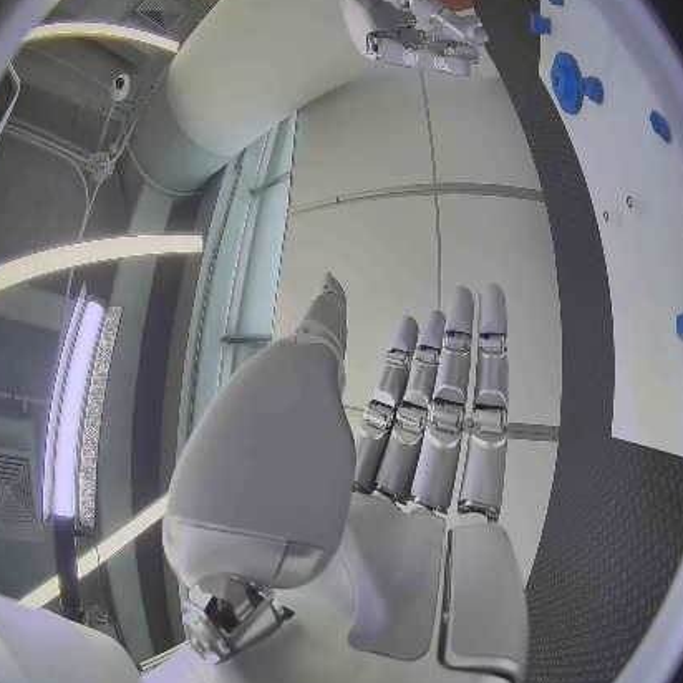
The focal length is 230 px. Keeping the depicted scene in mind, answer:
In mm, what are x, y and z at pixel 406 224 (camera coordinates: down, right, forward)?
(-428, 299, 965)

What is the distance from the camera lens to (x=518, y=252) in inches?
30.16

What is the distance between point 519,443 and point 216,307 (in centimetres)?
205.9

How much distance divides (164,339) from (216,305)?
0.475m

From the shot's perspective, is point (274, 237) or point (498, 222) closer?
point (498, 222)

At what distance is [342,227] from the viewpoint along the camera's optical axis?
1093 mm

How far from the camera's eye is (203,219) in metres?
1.568

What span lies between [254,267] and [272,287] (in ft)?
1.099

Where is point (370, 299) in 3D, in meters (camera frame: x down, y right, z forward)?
(-0.150, 0.128, 0.991)

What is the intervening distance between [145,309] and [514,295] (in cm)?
230.1

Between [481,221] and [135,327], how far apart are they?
2.238 metres

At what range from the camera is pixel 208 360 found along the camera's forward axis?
160.4 centimetres

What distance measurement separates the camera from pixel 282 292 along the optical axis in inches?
46.12

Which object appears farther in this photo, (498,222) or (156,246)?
(156,246)

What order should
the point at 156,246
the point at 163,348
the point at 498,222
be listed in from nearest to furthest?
the point at 498,222 < the point at 156,246 < the point at 163,348

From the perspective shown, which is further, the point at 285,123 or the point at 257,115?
the point at 285,123

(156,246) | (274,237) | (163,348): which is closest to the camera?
(156,246)

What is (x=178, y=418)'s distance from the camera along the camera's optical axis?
1.310 metres

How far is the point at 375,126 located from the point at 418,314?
91.8cm

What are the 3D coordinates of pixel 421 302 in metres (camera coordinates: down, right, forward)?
(-0.131, 0.331, 0.901)

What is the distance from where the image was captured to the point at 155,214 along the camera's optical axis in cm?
132.4

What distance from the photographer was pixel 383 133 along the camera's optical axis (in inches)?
41.66

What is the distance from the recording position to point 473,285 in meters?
0.824
